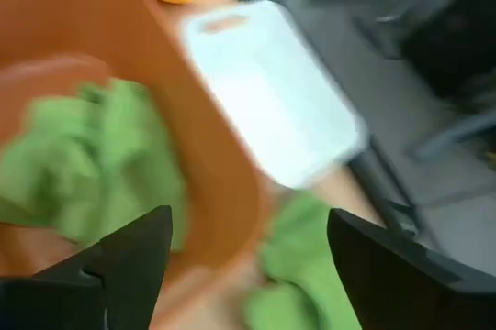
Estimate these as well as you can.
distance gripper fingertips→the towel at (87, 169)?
around 15.8 centimeters
